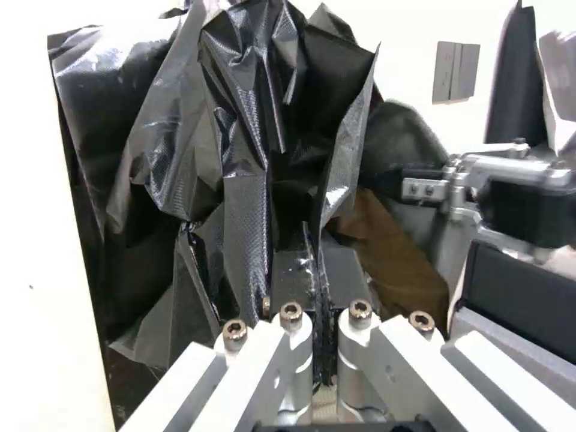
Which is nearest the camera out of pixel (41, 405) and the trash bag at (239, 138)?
trash bag at (239, 138)
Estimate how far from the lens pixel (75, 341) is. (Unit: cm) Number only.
30.3
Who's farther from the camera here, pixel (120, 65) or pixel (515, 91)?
pixel (515, 91)
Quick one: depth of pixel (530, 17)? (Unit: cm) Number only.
72.3
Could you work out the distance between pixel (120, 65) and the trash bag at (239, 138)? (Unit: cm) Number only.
17.0
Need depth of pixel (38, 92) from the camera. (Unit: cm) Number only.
24.0
